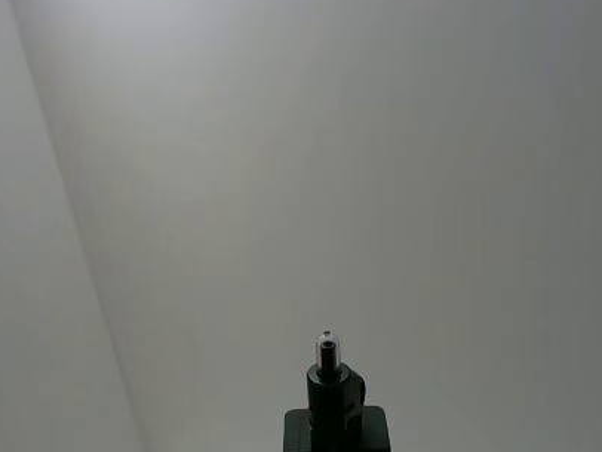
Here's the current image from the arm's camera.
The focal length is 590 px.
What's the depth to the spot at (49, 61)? Close to 90.2 cm.
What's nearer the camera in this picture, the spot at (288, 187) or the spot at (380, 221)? Pretty sure it's the spot at (380, 221).
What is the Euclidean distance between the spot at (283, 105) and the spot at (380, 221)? I get 14.6 cm.
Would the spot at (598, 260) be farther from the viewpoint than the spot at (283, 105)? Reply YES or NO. NO
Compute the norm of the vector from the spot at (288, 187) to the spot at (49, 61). I get 54.3 cm.
